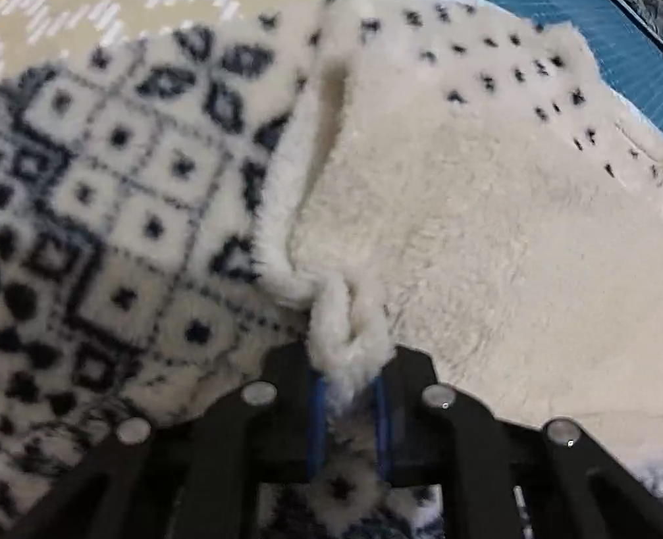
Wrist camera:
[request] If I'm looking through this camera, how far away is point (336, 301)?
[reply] 11.6 centimetres
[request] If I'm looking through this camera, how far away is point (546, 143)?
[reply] 15.3 centimetres
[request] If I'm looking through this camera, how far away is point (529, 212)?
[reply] 14.6 centimetres
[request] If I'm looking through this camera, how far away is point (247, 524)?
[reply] 5.9 centimetres
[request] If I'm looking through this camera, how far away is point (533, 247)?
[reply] 14.5 centimetres
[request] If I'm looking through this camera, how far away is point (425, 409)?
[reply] 8.5 centimetres
